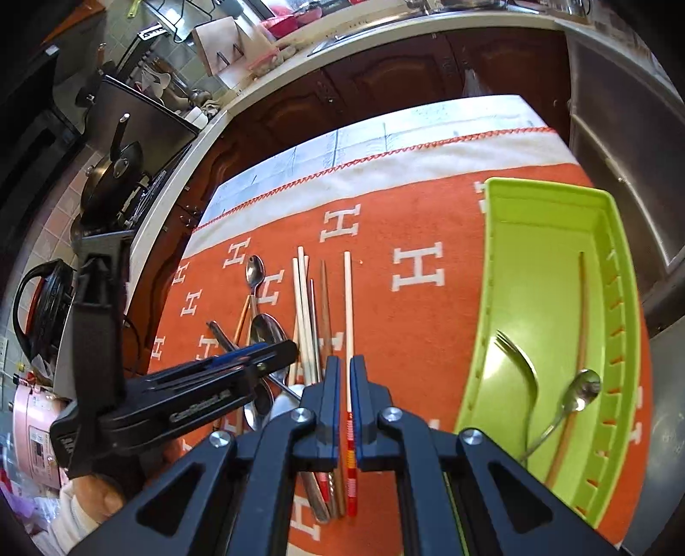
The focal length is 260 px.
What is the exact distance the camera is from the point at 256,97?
0.613 metres

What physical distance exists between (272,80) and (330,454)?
86.4 cm

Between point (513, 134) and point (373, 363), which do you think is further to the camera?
point (513, 134)

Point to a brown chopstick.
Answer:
[584,320]

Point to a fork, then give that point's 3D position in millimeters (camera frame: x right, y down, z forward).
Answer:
(518, 354), at (123, 42, 151)

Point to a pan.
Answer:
(113, 180)

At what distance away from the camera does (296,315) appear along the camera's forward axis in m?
0.250

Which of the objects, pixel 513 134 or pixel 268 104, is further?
pixel 268 104

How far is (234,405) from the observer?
11.2cm

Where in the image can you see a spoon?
[587,384]

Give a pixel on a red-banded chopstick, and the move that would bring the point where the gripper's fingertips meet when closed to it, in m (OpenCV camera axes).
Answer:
[349, 308], offset (0.004, -0.024, 0.104)

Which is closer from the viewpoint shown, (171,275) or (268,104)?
(171,275)

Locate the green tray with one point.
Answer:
(488, 299)

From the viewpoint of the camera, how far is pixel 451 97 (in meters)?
0.558

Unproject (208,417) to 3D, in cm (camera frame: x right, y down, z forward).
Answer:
(-6.3, 5.7, 10.0)

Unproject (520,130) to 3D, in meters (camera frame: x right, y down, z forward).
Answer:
(0.223, -0.207, 0.225)

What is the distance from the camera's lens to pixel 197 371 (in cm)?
17.4

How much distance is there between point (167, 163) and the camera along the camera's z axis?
0.777 meters

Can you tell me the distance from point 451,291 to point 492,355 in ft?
0.204

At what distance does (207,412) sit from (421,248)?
0.677ft

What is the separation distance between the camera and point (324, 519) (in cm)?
15.4

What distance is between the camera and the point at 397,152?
29.6 cm
